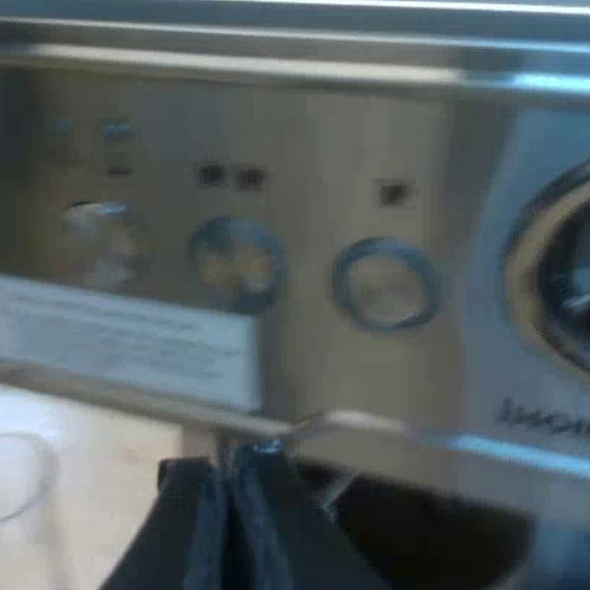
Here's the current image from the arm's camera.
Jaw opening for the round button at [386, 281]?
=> 0.8 in
